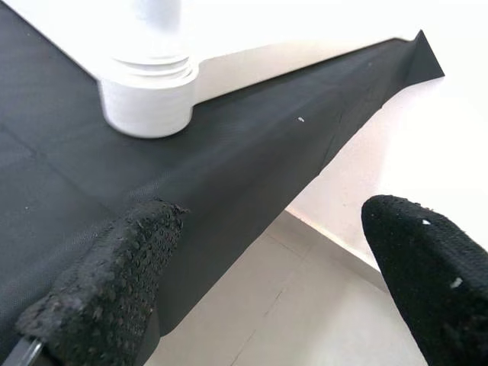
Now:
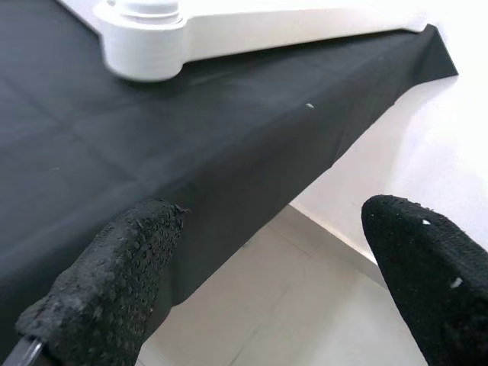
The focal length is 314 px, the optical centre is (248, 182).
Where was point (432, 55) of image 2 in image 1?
[418, 57]
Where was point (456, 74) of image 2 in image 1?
[443, 75]
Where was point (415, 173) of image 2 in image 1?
[404, 173]
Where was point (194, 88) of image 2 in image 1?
hidden
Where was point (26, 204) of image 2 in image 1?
out of view
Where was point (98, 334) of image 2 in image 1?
on the gripper
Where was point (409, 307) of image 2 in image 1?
on the gripper
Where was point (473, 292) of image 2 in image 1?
on the gripper
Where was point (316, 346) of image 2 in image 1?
[312, 348]
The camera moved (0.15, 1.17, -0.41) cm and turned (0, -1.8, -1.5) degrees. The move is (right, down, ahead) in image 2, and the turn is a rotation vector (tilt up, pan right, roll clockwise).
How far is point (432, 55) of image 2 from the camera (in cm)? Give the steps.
Same point in image 1: (418, 57)
Lens distortion: small
Without the rotation = (418, 57) rotated by (0, 1.8, 1.5) degrees = (434, 59)
Parallax in y = 59 - 55 = 4 px, too small to triangulate
Estimated depth: about 59.5 cm
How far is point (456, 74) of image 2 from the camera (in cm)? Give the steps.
Same point in image 1: (443, 75)
Lens distortion: small
Without the rotation = (443, 75) rotated by (0, 1.8, 1.5) degrees = (460, 78)
Parallax in x = 460 - 456 = 4 px, too small to triangulate
Estimated depth: about 61.0 cm
